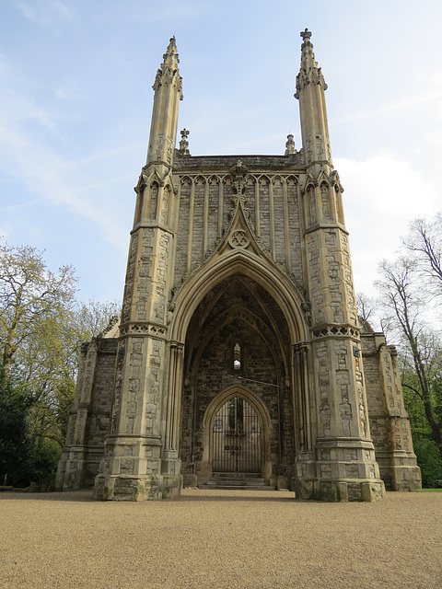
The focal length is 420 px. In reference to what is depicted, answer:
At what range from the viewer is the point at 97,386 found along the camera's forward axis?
15.3 meters

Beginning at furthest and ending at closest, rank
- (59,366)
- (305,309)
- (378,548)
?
1. (59,366)
2. (305,309)
3. (378,548)

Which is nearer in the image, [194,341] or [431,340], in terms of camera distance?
[194,341]

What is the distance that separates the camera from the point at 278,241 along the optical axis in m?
13.4

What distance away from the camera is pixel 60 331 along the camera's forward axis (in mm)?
19203

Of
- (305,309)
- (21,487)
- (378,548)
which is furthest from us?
(21,487)

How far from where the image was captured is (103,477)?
10016 millimetres

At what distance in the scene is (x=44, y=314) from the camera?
18.9 m

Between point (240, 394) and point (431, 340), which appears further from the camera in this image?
point (431, 340)

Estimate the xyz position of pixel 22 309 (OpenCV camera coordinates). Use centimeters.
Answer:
(-855, 65, 1811)

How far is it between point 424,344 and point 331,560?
63.6 feet

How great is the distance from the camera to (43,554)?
3.87 m

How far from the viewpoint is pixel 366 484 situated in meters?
9.60

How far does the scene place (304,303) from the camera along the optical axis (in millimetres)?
12195

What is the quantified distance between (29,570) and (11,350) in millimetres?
14720

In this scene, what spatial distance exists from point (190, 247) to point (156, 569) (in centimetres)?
1057

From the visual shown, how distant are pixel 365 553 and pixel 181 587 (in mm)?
1902

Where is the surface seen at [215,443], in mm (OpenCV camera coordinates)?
(-368, 9154, 25859)

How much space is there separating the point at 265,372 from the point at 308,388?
6021 mm

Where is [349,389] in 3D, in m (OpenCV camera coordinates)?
(3.26, 2.42, 10.66)

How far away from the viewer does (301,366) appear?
38.4ft

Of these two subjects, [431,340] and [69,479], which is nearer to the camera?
[69,479]

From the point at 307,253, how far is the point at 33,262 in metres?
12.6
